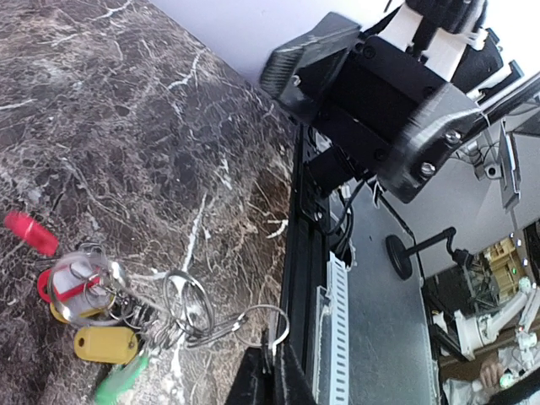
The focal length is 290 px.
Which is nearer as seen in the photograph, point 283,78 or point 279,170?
point 283,78

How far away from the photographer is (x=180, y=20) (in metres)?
0.498

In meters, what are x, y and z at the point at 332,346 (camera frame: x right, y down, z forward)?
(0.083, 0.169, 0.310)

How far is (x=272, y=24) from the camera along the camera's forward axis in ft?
1.621

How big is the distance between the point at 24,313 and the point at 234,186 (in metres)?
0.250

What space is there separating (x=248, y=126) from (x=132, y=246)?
0.914 ft

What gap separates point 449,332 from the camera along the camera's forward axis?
72.5 cm

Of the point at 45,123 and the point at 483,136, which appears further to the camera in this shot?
the point at 483,136

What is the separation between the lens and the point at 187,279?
22.9cm

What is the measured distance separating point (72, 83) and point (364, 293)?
1.568 feet

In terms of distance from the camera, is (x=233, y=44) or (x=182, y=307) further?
(x=233, y=44)

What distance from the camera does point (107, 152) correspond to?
0.228 m

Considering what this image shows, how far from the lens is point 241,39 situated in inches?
20.49

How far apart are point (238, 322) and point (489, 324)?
88.9 centimetres

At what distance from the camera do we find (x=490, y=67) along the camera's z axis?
15.1 cm

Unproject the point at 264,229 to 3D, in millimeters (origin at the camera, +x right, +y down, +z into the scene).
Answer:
(2, 30, 332)

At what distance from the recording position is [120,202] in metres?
0.217

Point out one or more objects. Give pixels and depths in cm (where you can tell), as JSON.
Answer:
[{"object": "keyring", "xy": [80, 284]}, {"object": "keys", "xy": [105, 344], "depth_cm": 13.7}]
